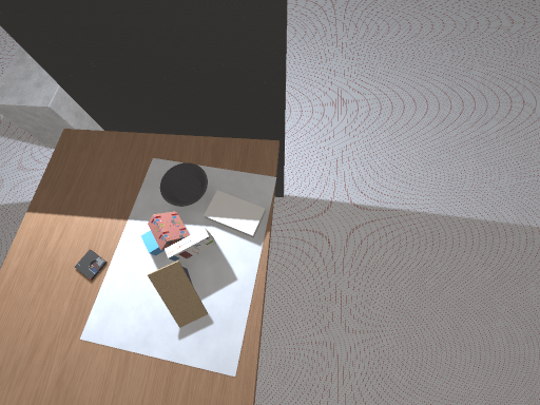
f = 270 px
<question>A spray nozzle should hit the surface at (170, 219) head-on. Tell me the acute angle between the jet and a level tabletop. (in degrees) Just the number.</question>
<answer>44</answer>
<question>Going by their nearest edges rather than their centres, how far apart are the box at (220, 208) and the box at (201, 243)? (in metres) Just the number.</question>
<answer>0.040</answer>
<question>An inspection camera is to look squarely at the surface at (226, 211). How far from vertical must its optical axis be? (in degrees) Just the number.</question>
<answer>0</answer>
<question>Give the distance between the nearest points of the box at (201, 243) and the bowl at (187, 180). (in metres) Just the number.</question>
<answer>0.101</answer>
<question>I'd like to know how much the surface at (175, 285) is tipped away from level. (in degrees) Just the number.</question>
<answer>39</answer>
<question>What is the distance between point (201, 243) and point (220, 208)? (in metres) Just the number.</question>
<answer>0.125</answer>
